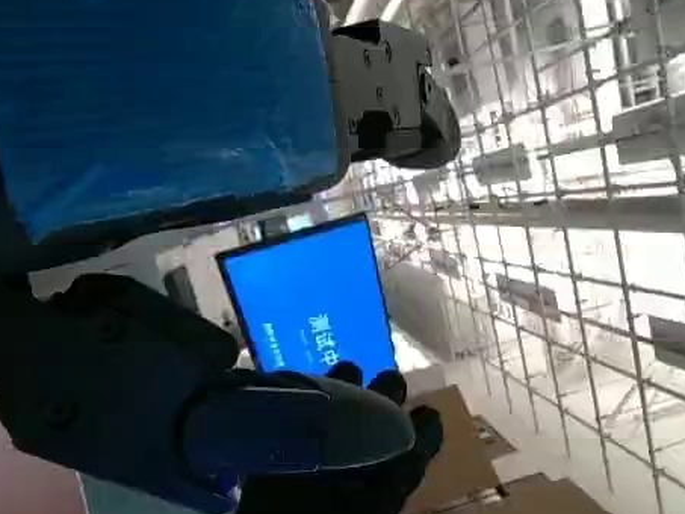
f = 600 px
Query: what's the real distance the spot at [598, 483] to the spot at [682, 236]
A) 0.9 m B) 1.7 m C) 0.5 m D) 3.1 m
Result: B)
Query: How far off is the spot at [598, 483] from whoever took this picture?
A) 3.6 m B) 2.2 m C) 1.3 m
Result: A)
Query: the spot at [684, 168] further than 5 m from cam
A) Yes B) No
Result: B)
